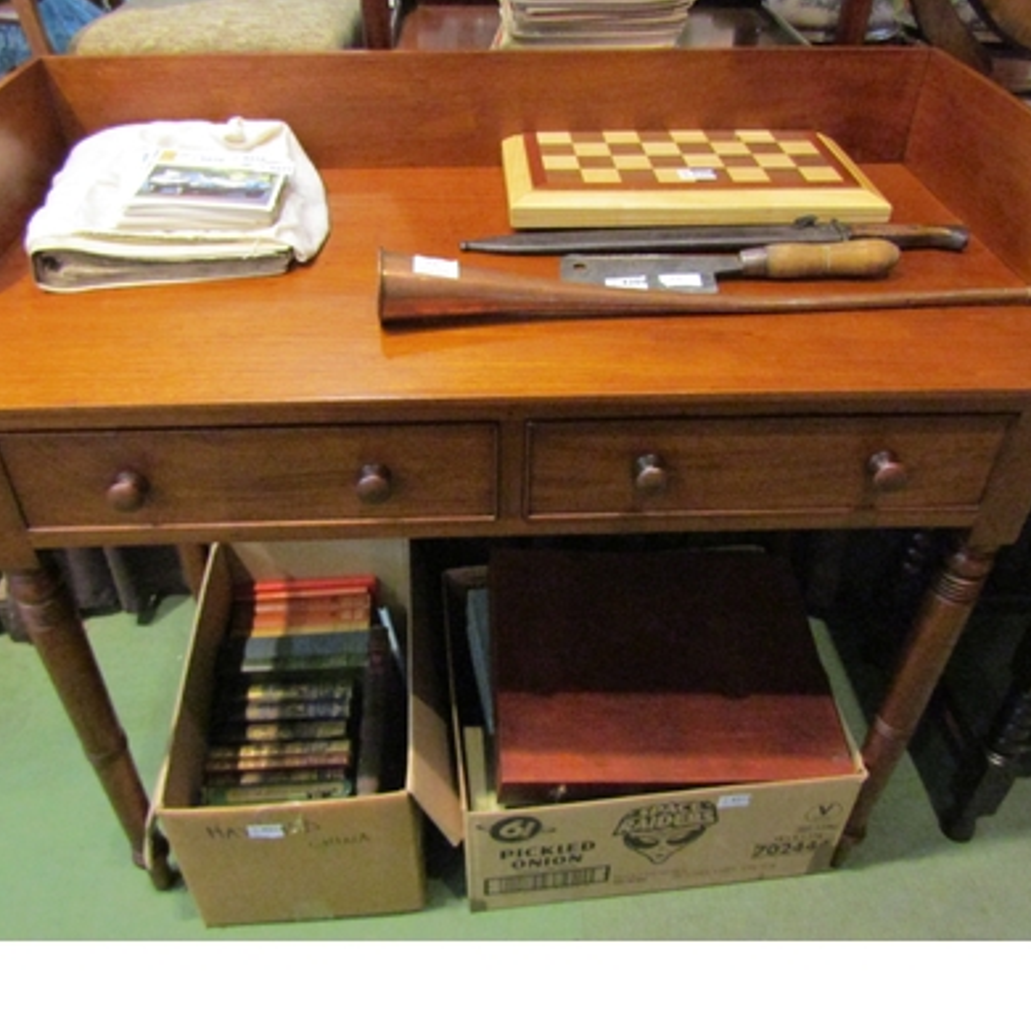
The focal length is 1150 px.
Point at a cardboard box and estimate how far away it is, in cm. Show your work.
Position in the image: (627, 823)
Edges: (463, 797), (834, 849)
Size in pixels = sqrt((834 - 463)^2 + (849 - 797)^2) = 375 px
True size: about 38.1 cm
Depth = focal length * true size / size in pixels = 1150 * 38.1 / 375 = 116.8 cm
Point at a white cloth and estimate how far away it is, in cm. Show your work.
Position in the image: (122, 175)
Edges: (30, 220), (323, 189)
Size in pixels = sqrt((323 - 30)^2 + (220 - 189)^2) = 295 px
True size: about 25.4 cm
Depth = focal length * true size / size in pixels = 1150 * 25.4 / 295 = 99.0 cm
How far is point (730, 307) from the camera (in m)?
0.946
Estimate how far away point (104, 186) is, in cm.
99.9
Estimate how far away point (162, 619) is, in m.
1.532
